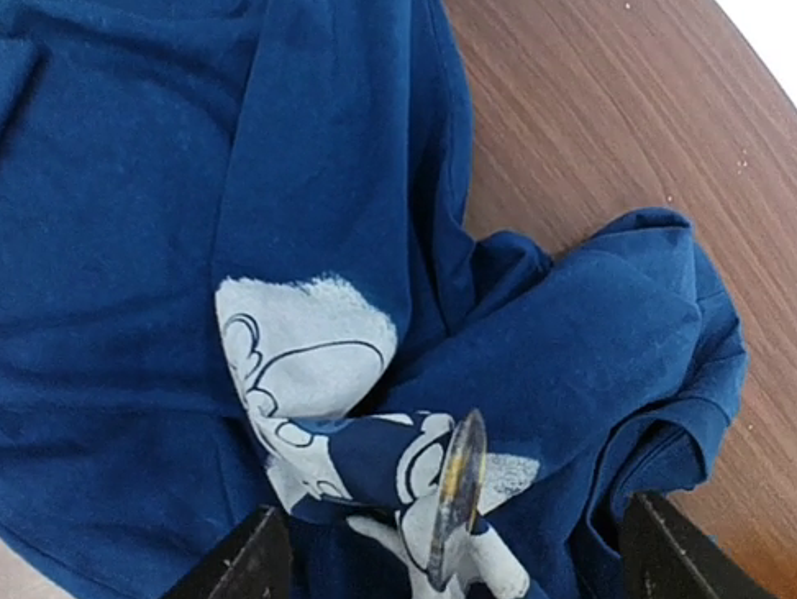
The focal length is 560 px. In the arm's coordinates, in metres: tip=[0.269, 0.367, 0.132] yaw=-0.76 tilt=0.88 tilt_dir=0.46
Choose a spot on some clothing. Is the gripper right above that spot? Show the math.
Clothing: pixel (194, 110)
Where the gripper would land: (436, 521)
Gap right in the image ≈ -0.073 m
Gap up in the image ≈ 0.146 m
Image right, in the arm's axes = (cos(yaw), sin(yaw)) = (cos(-0.76), sin(-0.76)) = (0.725, -0.689)
Image up, in the arm's axes = (-sin(yaw), cos(yaw)) = (0.689, 0.725)
Move = gap right × image right + gap up × image up = -0.073 × (0.725, -0.689) + 0.146 × (0.689, 0.725) = (0.048, 0.156) m
Goal = tip + move = (0.269, 0.367) + (0.048, 0.156) = (0.317, 0.523) m
Distance to move = √(0.048² + 0.156²) = 0.163 m
Lined up (within 0.02 m)? 0.163 ≥ 0.02, so no
